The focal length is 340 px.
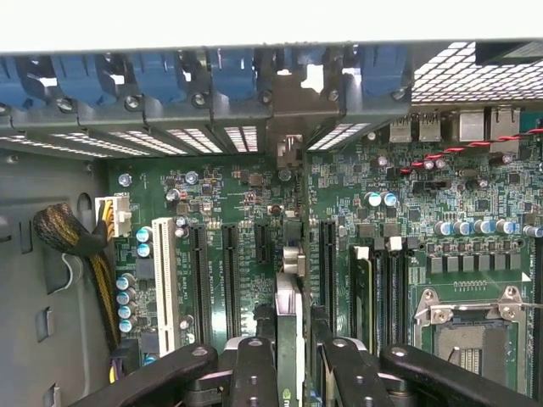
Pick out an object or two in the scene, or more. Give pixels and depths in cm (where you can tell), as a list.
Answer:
- CPU socket [468,339]: 22.0 cm
- gpu [288,315]

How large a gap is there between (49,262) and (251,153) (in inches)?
4.78

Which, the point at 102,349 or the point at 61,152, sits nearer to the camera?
the point at 61,152

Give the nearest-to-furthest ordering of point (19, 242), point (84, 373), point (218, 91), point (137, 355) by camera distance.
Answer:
point (218, 91)
point (19, 242)
point (84, 373)
point (137, 355)

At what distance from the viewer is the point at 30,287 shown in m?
0.147

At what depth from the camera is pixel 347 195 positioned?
0.214 metres

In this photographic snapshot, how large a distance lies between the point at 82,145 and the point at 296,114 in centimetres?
9.8

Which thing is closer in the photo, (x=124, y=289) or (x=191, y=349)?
(x=191, y=349)

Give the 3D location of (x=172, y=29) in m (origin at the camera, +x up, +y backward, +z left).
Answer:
(0.033, -0.060, 0.018)

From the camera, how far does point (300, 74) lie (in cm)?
10.3

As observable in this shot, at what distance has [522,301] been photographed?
0.725 feet

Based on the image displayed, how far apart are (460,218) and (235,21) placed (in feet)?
0.682

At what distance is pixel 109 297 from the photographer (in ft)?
0.671

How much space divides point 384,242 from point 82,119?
0.562ft

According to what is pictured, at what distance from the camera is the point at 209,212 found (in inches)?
8.34

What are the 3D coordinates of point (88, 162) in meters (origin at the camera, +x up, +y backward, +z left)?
(0.027, -0.197, 0.108)

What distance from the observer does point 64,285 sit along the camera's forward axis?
169 mm

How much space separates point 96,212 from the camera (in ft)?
0.608
